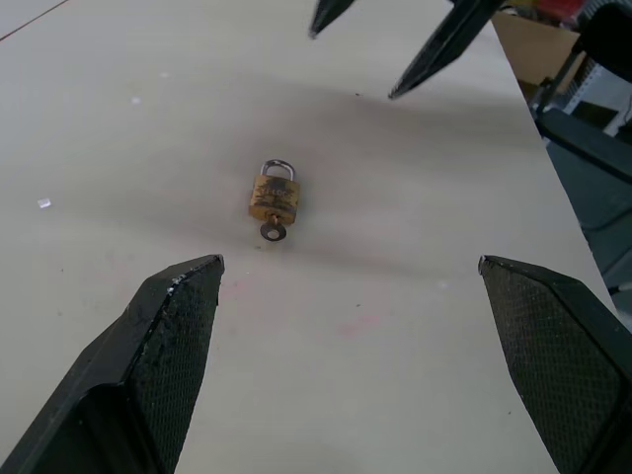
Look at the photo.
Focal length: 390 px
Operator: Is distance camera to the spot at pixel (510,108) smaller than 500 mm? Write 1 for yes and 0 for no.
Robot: 1
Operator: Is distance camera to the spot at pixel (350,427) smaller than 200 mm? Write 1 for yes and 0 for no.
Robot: 1
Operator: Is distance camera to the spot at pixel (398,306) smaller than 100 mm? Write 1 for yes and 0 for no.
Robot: 0
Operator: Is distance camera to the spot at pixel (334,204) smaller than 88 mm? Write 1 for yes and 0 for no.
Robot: 0
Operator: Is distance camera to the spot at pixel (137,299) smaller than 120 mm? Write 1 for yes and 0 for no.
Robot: 1
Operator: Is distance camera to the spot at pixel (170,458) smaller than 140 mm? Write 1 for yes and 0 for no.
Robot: 1
